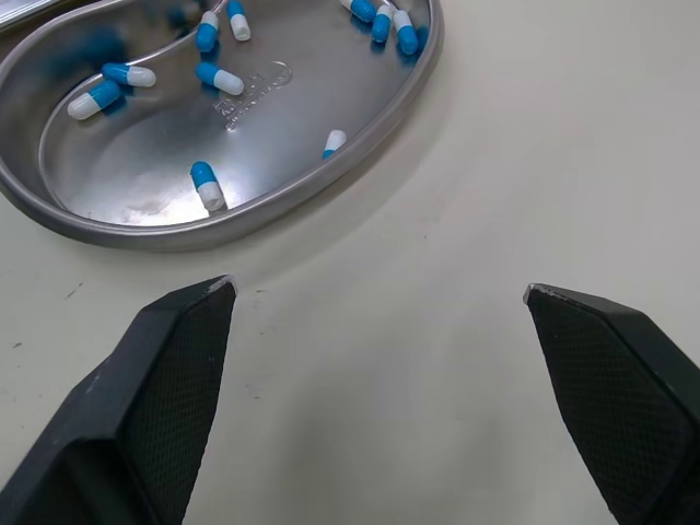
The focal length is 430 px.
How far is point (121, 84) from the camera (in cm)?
17.3
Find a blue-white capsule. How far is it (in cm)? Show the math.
Pixel: (105, 93)
Edge pixels: (71, 115), (117, 86)
Size in the image = sqrt((117 - 71)^2 + (115 - 86)^2) = 54 px
True size ≈ 2.1 cm
Distance from the camera = focal length * true size / size in the image = 430 * 2.1 / 54 = 16.7 cm
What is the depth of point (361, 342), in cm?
13.5
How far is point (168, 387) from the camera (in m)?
0.064
